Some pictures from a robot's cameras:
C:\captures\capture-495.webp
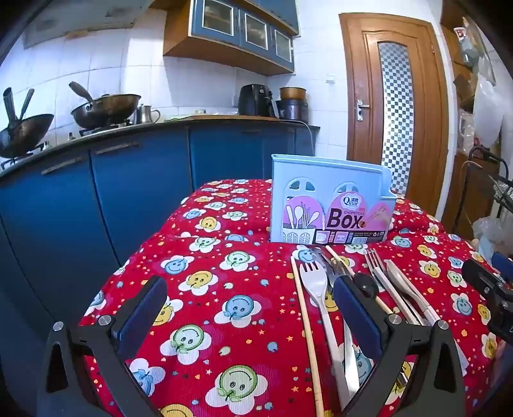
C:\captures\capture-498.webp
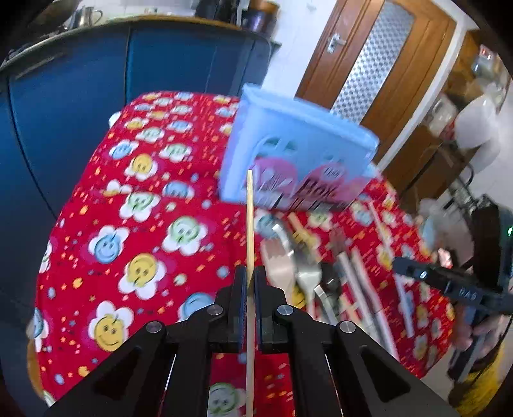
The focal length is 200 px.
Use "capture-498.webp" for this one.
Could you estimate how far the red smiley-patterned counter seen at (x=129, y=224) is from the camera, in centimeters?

Estimated at 15.9 centimetres.

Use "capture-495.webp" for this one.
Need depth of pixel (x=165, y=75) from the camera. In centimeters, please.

Roughly 91.2 centimetres from the viewpoint.

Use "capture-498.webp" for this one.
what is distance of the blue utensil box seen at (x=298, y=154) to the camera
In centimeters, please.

17.1 centimetres or so.

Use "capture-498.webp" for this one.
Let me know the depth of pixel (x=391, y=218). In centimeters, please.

It's 29.1 centimetres away.

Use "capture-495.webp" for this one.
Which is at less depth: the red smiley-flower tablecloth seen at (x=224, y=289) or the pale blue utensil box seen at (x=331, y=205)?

It's the red smiley-flower tablecloth.

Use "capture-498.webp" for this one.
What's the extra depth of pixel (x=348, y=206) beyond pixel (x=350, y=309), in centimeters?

Pixel (x=348, y=206) is 13.8 centimetres farther back.

